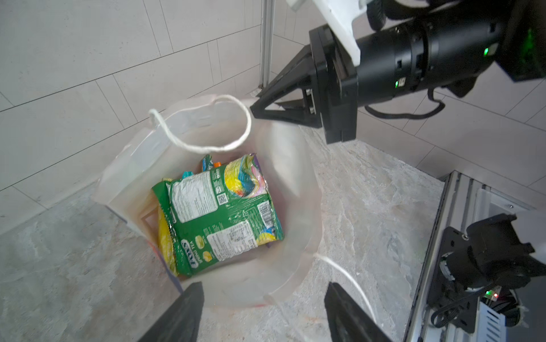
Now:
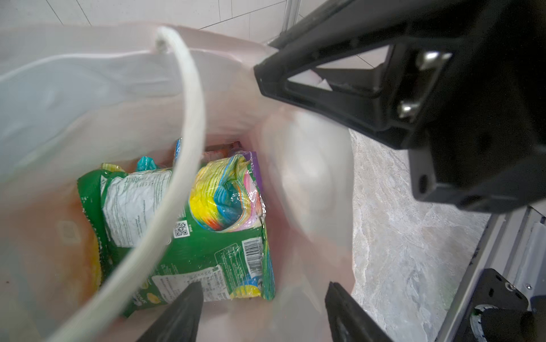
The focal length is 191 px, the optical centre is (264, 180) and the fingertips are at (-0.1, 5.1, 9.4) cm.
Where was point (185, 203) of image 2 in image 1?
[223, 183]
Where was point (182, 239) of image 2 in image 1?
[224, 205]
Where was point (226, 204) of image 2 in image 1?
[245, 181]
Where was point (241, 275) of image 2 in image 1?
[260, 226]
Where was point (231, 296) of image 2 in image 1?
[256, 241]
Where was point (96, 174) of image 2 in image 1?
[162, 183]
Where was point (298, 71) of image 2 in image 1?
[268, 104]
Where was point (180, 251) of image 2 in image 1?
[223, 213]
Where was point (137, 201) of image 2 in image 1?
[194, 189]
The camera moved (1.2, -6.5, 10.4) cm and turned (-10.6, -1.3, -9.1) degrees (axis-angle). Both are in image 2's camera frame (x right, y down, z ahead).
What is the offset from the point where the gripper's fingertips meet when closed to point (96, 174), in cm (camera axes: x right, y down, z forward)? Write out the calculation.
Same point in image 1: (162, 183)
Lens distortion: small
Corrected for the turn = (162, 183) rotated by (10.6, 1.3, 9.1) degrees = (169, 132)
Disparity in x = 169 − 96 = 73 px
Pixels from centre = 169 − 264 = -95 px
Depth = (focal length × move right − pixels from centre × move ahead) ÷ disparity = (191 × 1.2 − (-95) × 10.4) ÷ 73 = (229.2 − (-988)) ÷ 73 = 1217.2 ÷ 73 = 16.7 cm
Right of the camera = (x − centre x) × depth ÷ focal length = (96 − 264) × 16.7 ÷ 191 = -14.7 cm
Down from the camera = (y − centre y) × depth ÷ focal length = (174 − 180) × 16.7 ÷ 191 = -0.5 cm
From the fingertips = (right, down, depth) − fingertips = (-14.7, -0.5, 16.7) − (-0.1, 5.1, 9.4) = (-14.6, -5.6, 7.3) cm
Would closing now pinch that exact spot? no
